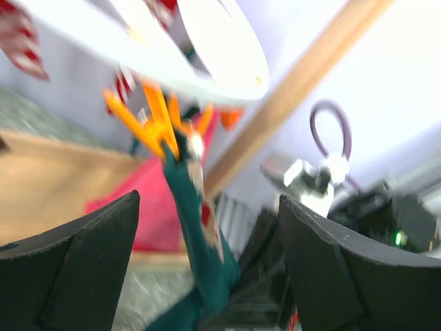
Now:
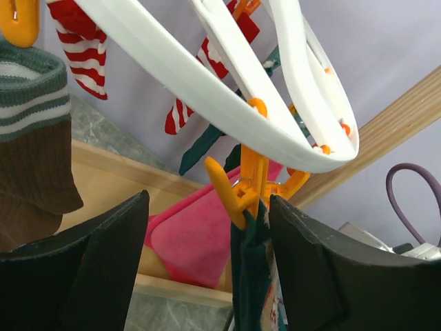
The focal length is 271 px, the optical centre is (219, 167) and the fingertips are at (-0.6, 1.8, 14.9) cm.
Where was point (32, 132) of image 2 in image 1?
out of view
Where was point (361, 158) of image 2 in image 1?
[288, 107]
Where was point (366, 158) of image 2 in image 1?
[293, 106]
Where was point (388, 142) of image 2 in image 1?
[309, 86]
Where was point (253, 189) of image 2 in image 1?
[162, 121]
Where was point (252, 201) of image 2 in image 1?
[166, 132]
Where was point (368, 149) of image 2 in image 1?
[293, 97]
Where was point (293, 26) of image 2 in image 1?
out of view
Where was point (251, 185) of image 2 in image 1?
[158, 117]
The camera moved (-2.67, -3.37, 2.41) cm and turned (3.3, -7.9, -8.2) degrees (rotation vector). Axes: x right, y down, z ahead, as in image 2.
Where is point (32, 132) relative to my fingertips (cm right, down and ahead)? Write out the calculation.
Same point in image 1: out of view, so can't triangulate
Depth ≈ 15.3 cm
Right of the camera = (x − centre x) × depth ÷ focal length = (32 − 219) × 15.3 ÷ 271 = -10.6 cm
Down from the camera = (y − centre y) × depth ÷ focal length = (132 − 167) × 15.3 ÷ 271 = -2.0 cm
From the fingertips = (right, down, depth) − fingertips = (-10.6, -2.0, 15.3) − (-0.6, 1.8, 14.9) = (-10.0, -3.8, 0.4) cm
Between the fingers? no
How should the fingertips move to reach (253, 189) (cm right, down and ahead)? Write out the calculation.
Same point in image 1: (162, 121)
Lens distortion: small
Corrected for the turn = (162, 121) rotated by (-3.3, 7.9, 8.2) degrees = (206, 133)
Disparity in y = 133 − 189 = -56 px
Pixels from centre = 133 − 167 = -34 px
Depth = (focal length × move down − pixels from centre × move ahead) ÷ disparity = (271 × (-3.37) − (-34) × 2.41) ÷ (-56) = (-913.27 − (-81.94)) ÷ (-56) = -831.33 ÷ (-56) = 14.8 cm
Right of the camera = (x − centre x) × depth ÷ focal length = (253 − 219) × 14.8 ÷ 271 = 1.9 cm
Down from the camera = (y − centre y) × depth ÷ focal length = (189 − 167) × 14.8 ÷ 271 = 1.2 cm
From the fingertips = (right, down, depth) − fingertips = (1.9, 1.2, 14.8) − (-0.6, 1.8, 14.9) = (2.5, -0.6, -0.1) cm
Between the fingers? maybe
